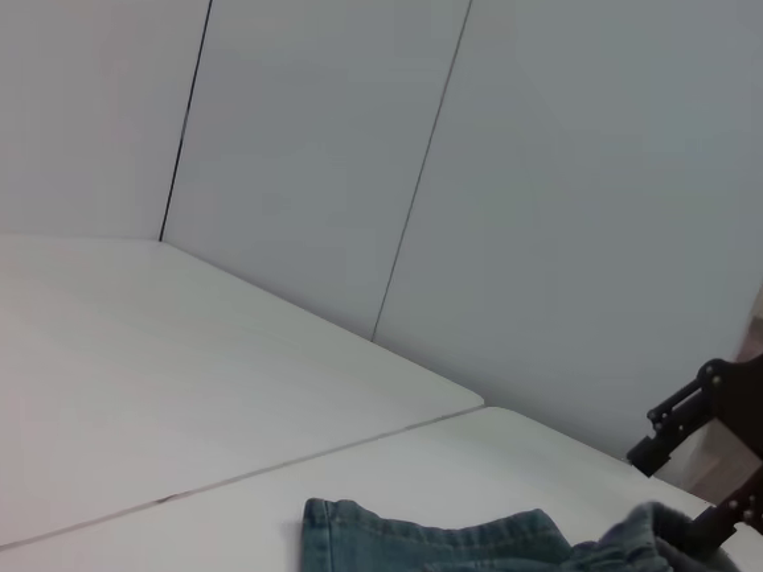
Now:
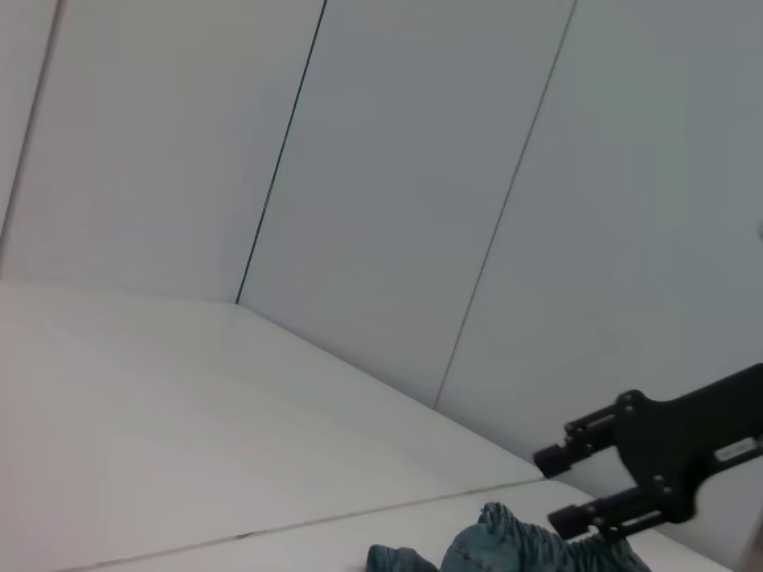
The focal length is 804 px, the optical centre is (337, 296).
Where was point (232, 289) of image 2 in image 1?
[153, 226]
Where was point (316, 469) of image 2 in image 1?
[247, 417]
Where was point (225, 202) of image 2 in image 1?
[137, 132]
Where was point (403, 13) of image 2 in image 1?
out of view
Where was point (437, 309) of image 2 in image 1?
[370, 237]
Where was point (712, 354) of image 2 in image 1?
[653, 269]
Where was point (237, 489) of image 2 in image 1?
[159, 447]
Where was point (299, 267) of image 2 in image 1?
[223, 199]
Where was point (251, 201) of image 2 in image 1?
[166, 129]
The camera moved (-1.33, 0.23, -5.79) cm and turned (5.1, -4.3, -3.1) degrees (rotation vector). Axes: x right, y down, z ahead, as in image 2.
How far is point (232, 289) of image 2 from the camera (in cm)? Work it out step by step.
In image 1: (153, 226)
Lens distortion: small
Corrected for the turn = (153, 226) rotated by (-5.1, 4.3, 3.1) degrees = (218, 290)
Disparity in x = 218 - 232 = -14 px
Pixels from centre = 218 - 337 = -119 px
Depth = (focal length × move right - pixels from centre × move ahead) / disparity = (804 × (-1.33) - (-119) × (-5.79)) / (-14) = (-1069.32 - 689.01) / (-14) = -1758.33 / (-14) = 125.6 cm
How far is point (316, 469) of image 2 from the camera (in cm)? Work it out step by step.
In image 1: (247, 417)
Lens distortion: small
Corrected for the turn = (247, 417) rotated by (-5.1, 4.3, 3.1) degrees = (298, 487)
Disparity in x = 298 - 316 = -18 px
Pixels from centre = 298 - 337 = -39 px
Depth = (focal length × move right - pixels from centre × move ahead) / disparity = (804 × (-1.33) - (-39) × (-5.79)) / (-18) = (-1069.32 - 225.81) / (-18) = -1295.13 / (-18) = 72.0 cm
